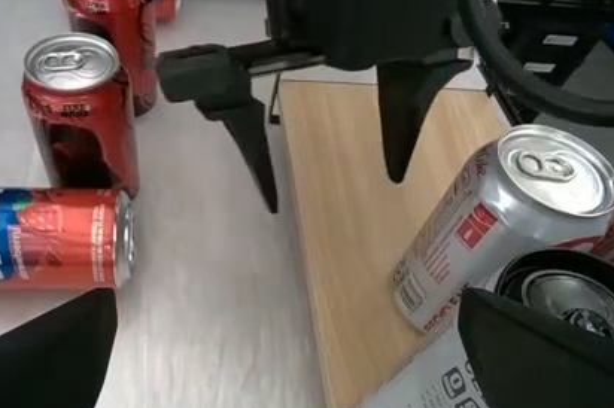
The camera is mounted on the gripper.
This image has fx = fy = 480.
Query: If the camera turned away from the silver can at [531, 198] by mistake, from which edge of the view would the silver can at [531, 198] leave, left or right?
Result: right
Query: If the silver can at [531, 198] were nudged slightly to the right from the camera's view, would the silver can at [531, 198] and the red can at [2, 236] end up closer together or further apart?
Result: further apart
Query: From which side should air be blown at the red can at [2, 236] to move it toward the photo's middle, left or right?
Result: left
